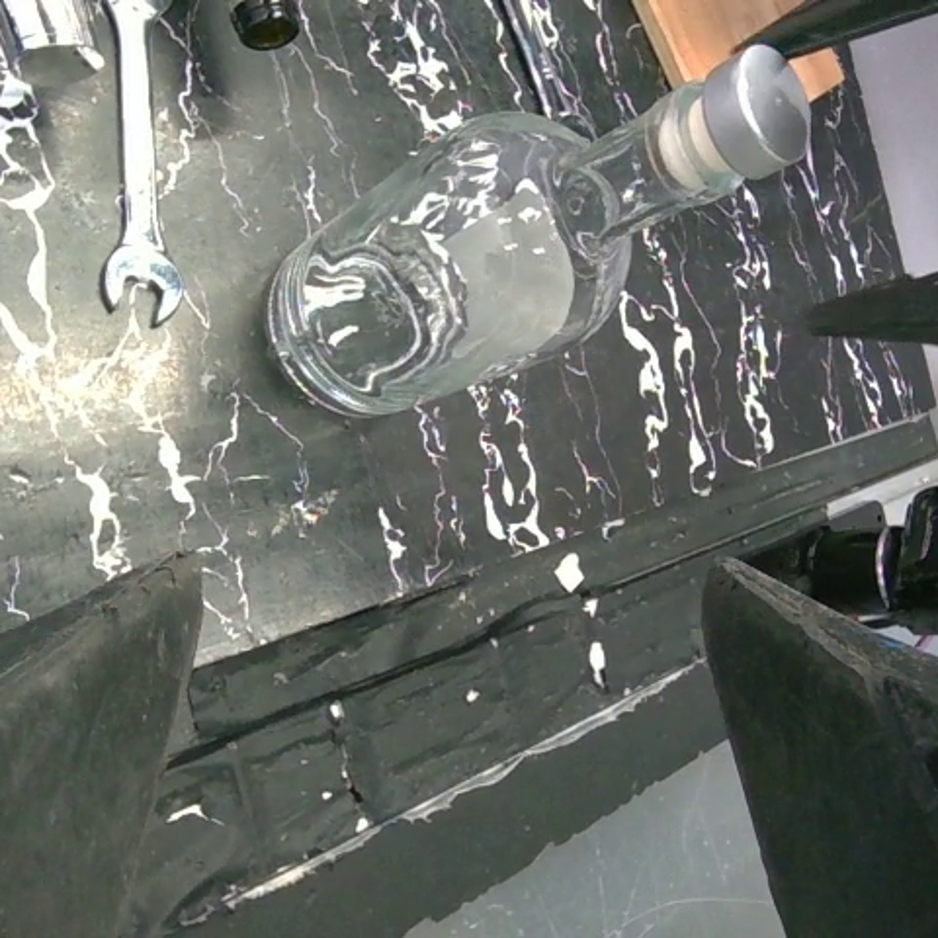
> Suppose the photo is turned upside down. Does the silver cap at pixel (755, 108) end up nearer the bottom than the bottle at pixel (456, 278)?
yes
> Using top-left origin pixel coordinates, which of the bottle at pixel (456, 278) or the silver cap at pixel (755, 108) has the minimum vertical coordinate?
the silver cap
> If you're looking at the silver cap at pixel (755, 108) in the image and want to look at the bottle at pixel (456, 278) next, which way do you shift your gaze, left or right?
left
> Scanning the image from left to right, is the bottle at pixel (456, 278) passed before the silver cap at pixel (755, 108)?
yes
